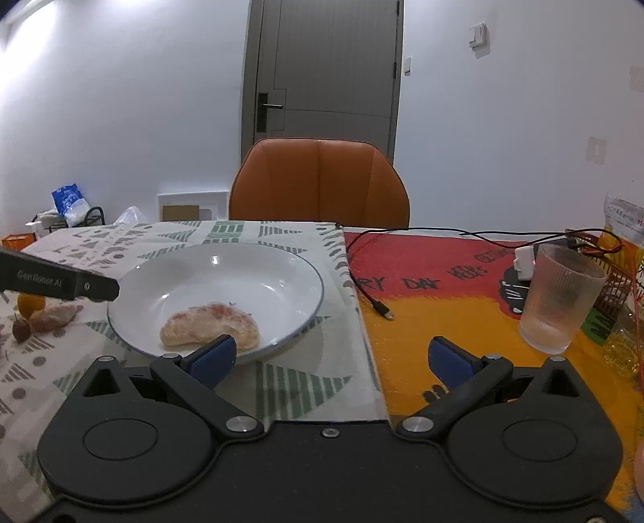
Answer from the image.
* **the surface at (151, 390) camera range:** 7 cm
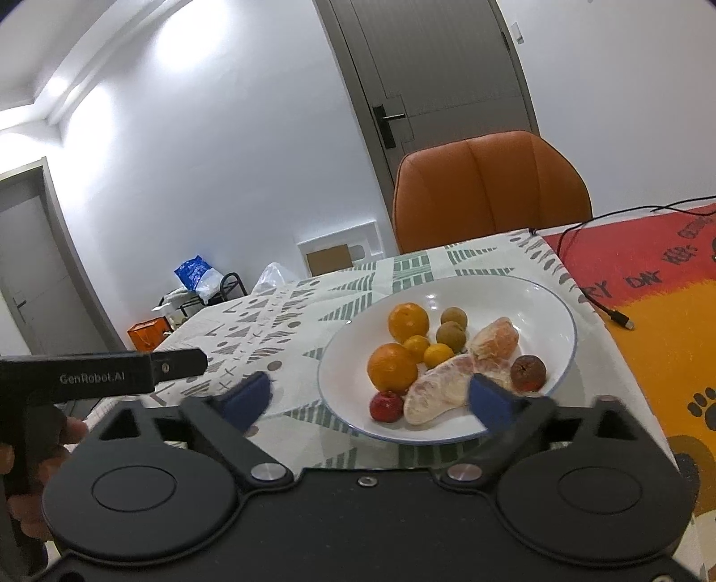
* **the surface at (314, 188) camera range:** 171 cm
